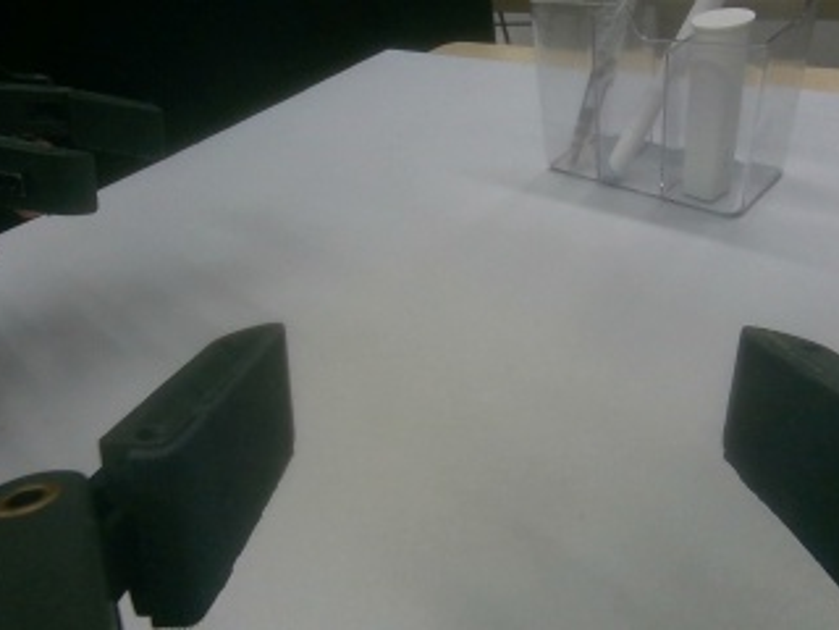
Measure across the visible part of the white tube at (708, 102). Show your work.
True size ≈ 2.5 cm
Opposite edges: (687, 99), (741, 107)
Size in pixels = √((741 − 687)² + (107 − 99)²) = 55 px
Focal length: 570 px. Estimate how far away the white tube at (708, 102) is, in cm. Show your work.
Depth = focal length × true size ÷ size in pixels = 570 × 2.5 ÷ 55 = 25.9 cm
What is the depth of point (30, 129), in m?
0.255
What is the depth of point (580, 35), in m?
0.293
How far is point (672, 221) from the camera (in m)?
0.303
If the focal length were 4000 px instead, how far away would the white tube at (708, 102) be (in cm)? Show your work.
Depth = focal length × true size ÷ size in pixels = 4000 × 2.5 ÷ 55 = 181.8 cm
